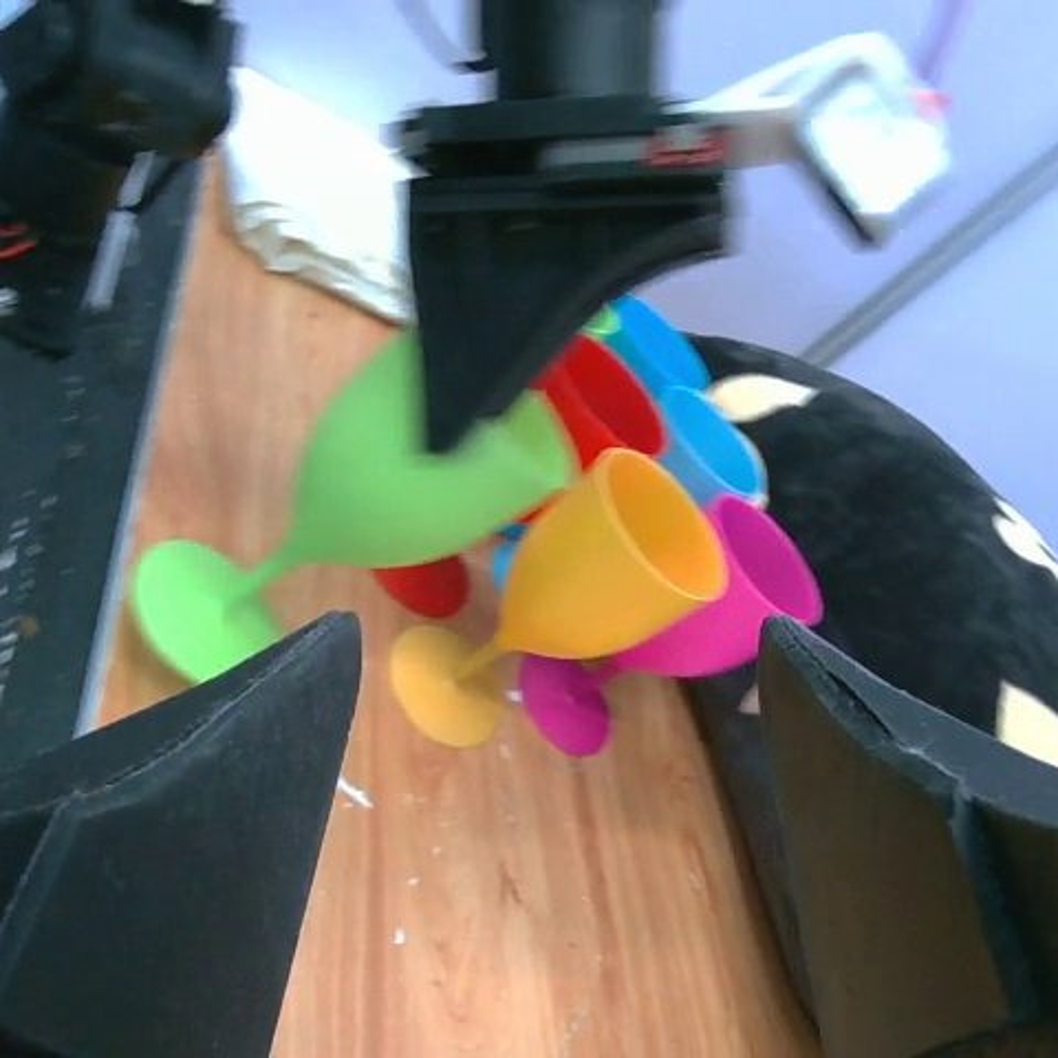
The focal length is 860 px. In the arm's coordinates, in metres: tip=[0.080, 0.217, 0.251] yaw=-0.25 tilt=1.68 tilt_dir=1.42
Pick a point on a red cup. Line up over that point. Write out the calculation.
Red cup: pixel (430, 589)
Spot straight below the gripper: (35, 1022)
Gap right in the image ≈ 0.106 m
Gap up in the image ≈ 0.259 m
Image right, in the arm's axes = (cos(yaw), sin(yaw)) = (cos(-0.25), sin(-0.25)) = (0.969, -0.247)
Image up, in the arm's axes = (-sin(yaw), cos(yaw)) = (0.247, 0.969)
Move = gap right · image right + gap up · image up = 0.106 · (0.969, -0.247) + 0.259 · (0.247, 0.969) = (0.167, 0.225) m
New position = tip + move = (0.080, 0.217) + (0.167, 0.225) = (0.247, 0.442) m
Length of the move = √(0.167² + 0.225²) = 0.280 m
Lined up already (within 0.02 m)? 0.280 ≥ 0.02, so no
